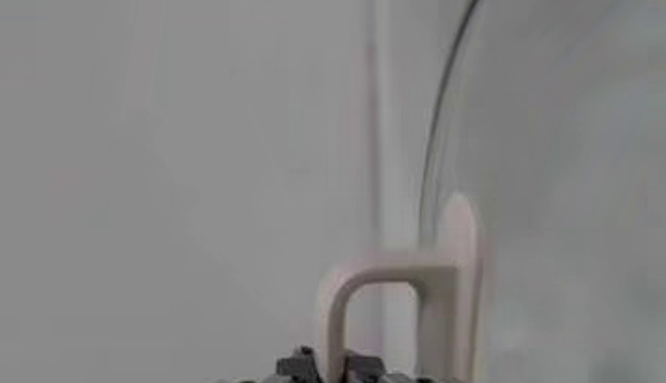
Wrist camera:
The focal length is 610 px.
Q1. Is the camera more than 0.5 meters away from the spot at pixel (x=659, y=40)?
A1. no

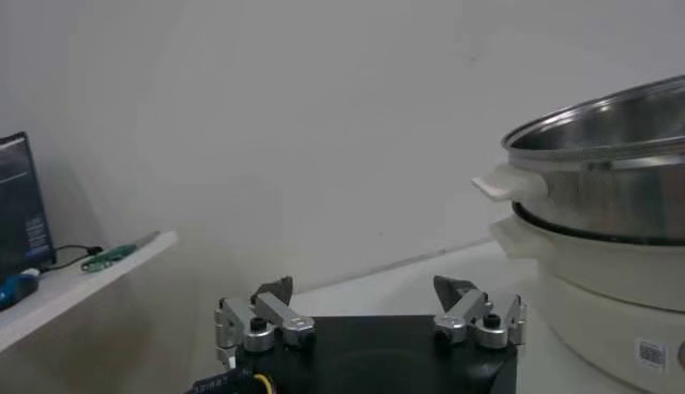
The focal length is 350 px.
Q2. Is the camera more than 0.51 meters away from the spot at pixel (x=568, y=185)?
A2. no

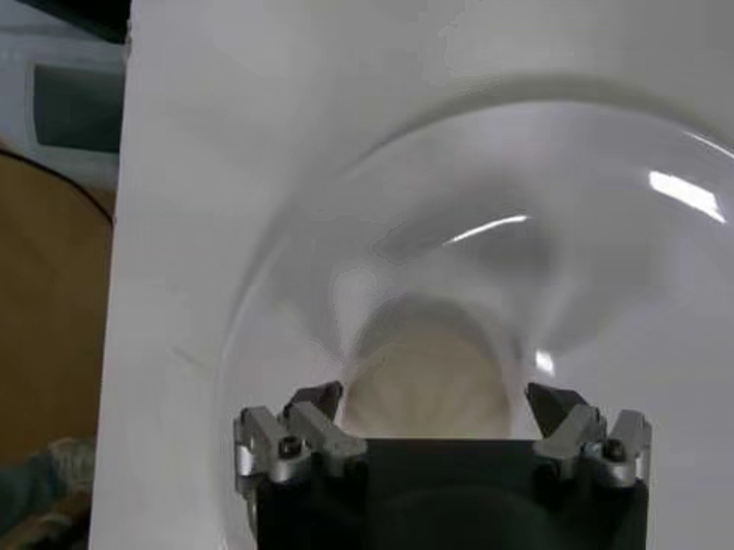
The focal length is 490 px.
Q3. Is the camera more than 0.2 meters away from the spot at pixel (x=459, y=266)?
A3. yes

